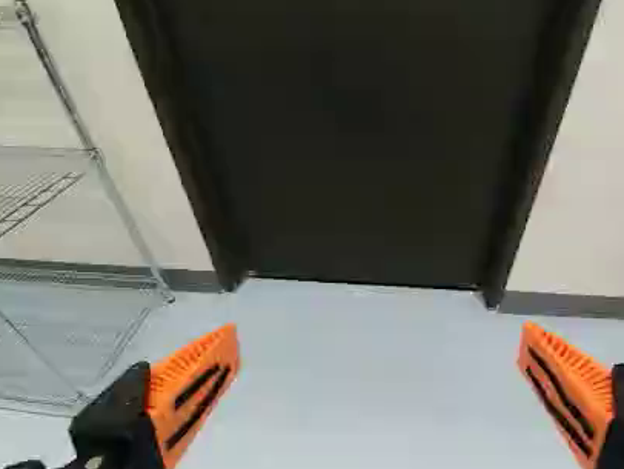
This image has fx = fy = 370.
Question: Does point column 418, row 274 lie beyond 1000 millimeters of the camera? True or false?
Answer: True.

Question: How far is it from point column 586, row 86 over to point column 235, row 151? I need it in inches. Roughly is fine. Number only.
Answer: 36

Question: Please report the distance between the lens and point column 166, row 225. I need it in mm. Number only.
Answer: 1287

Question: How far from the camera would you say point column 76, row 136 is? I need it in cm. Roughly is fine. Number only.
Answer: 116

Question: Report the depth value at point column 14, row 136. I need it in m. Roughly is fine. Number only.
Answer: 1.19

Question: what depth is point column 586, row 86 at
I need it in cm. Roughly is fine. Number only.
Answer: 72

